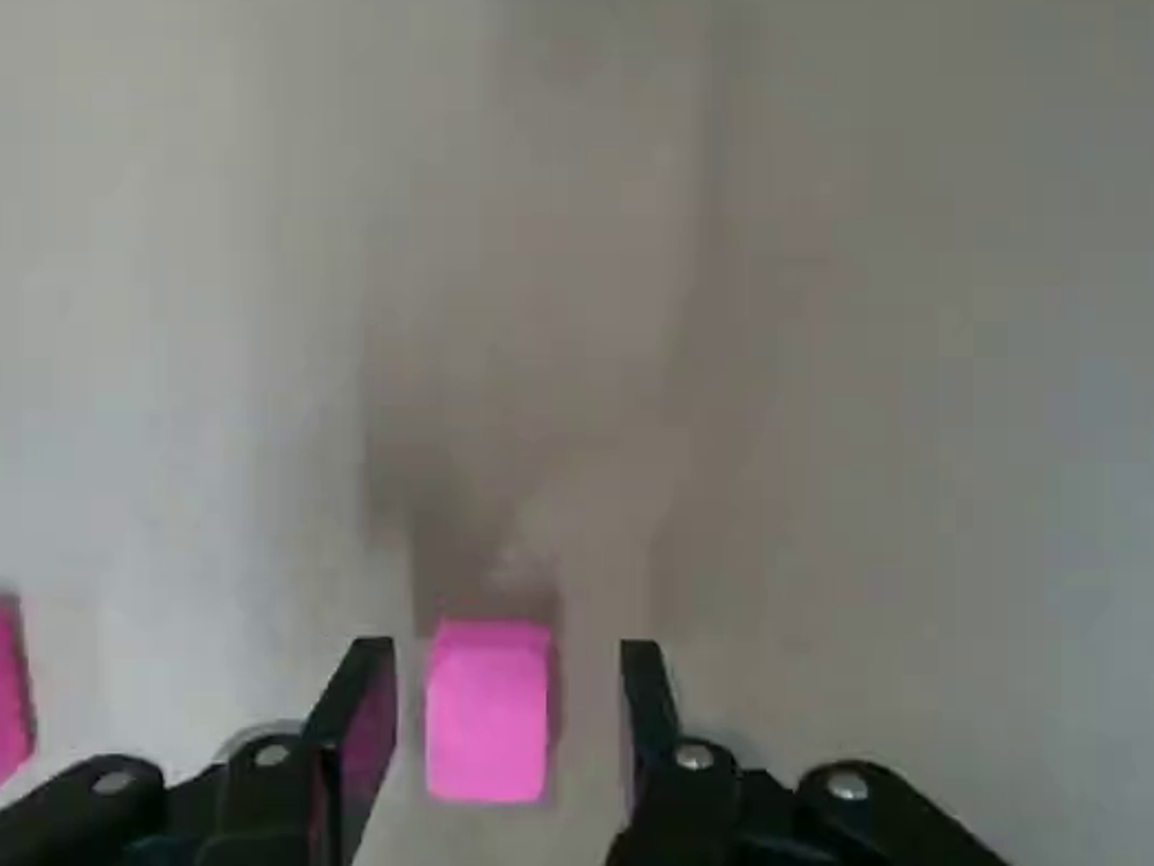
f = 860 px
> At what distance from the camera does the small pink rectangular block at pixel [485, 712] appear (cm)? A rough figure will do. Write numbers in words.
Seventeen centimetres
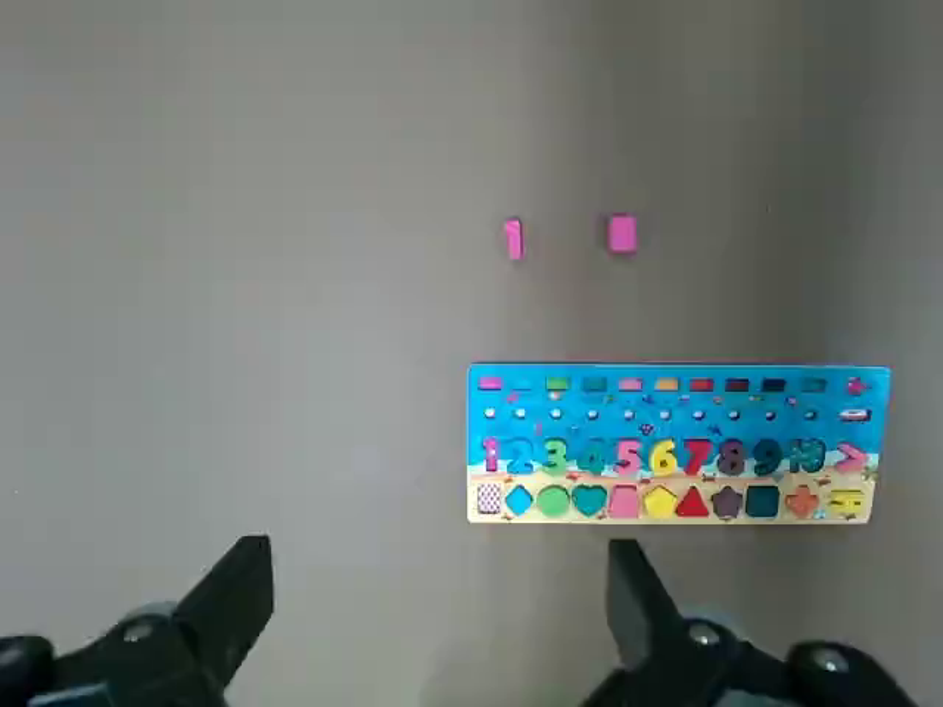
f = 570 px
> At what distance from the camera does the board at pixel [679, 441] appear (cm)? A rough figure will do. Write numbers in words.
Sixty-two centimetres
